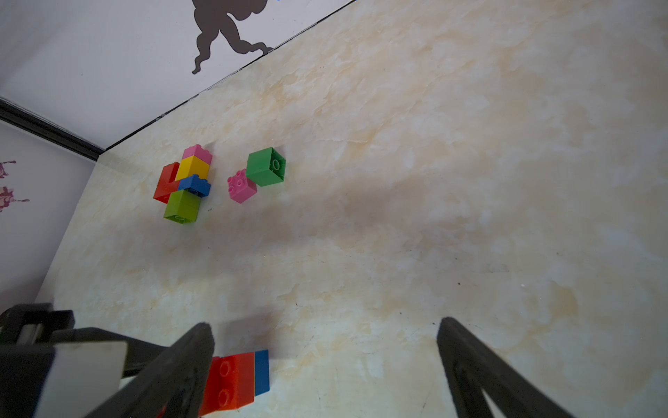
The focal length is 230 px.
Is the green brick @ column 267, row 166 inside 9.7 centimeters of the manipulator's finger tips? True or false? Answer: False.
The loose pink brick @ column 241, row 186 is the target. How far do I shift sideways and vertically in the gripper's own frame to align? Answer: 11.4 centimeters to the left, then 3.6 centimeters down.
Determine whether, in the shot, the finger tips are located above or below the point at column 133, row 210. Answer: Below.
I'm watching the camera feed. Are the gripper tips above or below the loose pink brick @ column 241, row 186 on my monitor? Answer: Below.
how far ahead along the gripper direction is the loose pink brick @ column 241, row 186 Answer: 22.6 centimeters.
